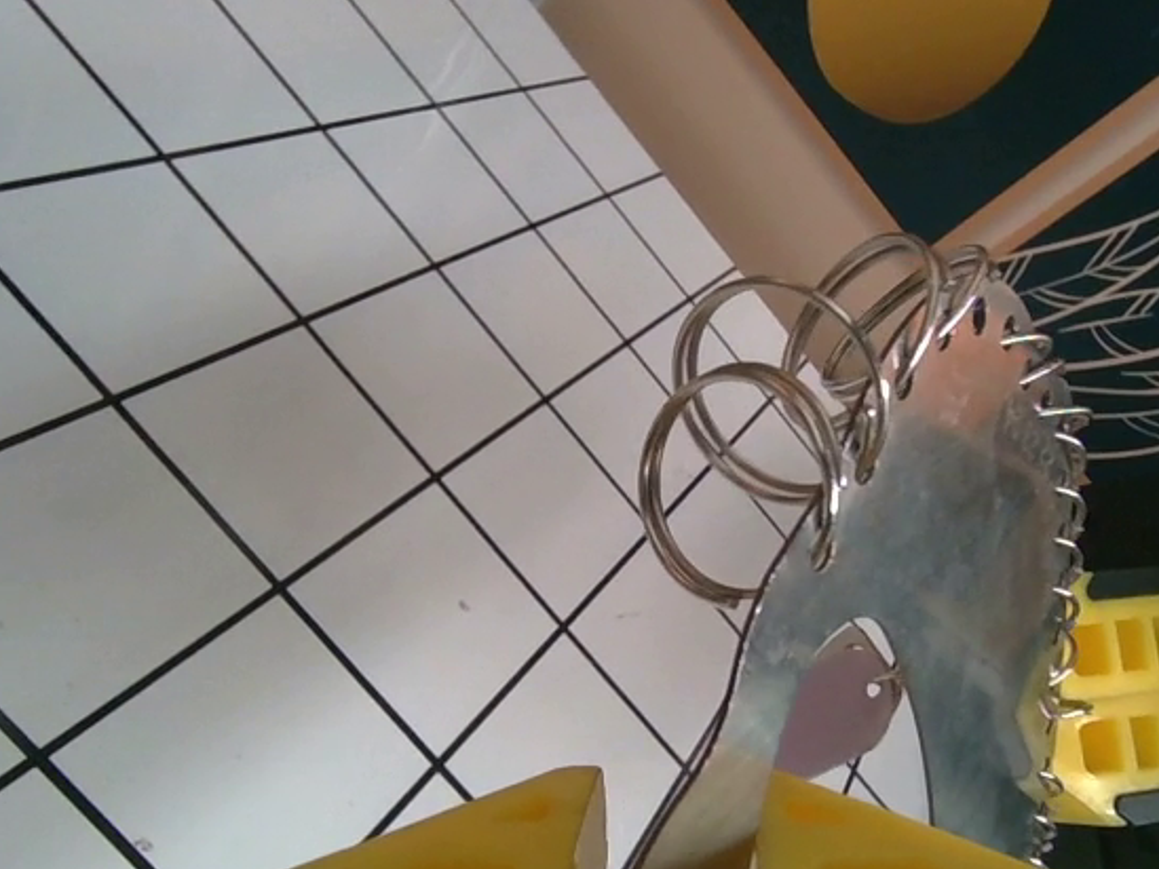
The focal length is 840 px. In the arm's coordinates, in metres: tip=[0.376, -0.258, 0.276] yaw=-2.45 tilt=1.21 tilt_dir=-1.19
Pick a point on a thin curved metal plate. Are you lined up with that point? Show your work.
Thin curved metal plate: pixel (944, 549)
Spot straight below the gripper: (669, 806)
Error right in the image ≈ 0.031 m
Error up in the image ≈ 0.036 m
Image right, in the arm's axes = (cos(yaw), sin(yaw)) = (cos(-2.45), sin(-2.45)) = (-0.770, -0.638)
Image up, in the arm's axes = (-sin(yaw), cos(yaw)) = (0.638, -0.770)
Move = error right × image right + error up × image up = 0.031 × (-0.770, -0.638) + 0.036 × (0.638, -0.770) = (-0.001, -0.047) m
New position = tip + move = (0.376, -0.258) + (-0.001, -0.047) = (0.375, -0.305) m
Length of the move = √((-0.001)² + (-0.047)²) = 0.047 m
Lined up (within 0.02 m)? 0.047 ≥ 0.02, so no
